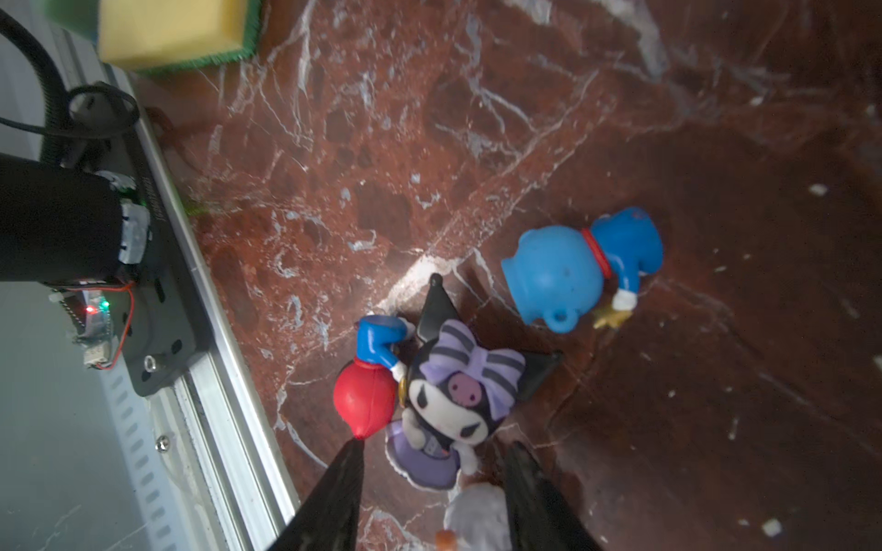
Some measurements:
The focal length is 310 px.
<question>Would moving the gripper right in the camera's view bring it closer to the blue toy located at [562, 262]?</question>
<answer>Yes</answer>
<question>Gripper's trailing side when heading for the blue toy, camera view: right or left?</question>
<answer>Left</answer>
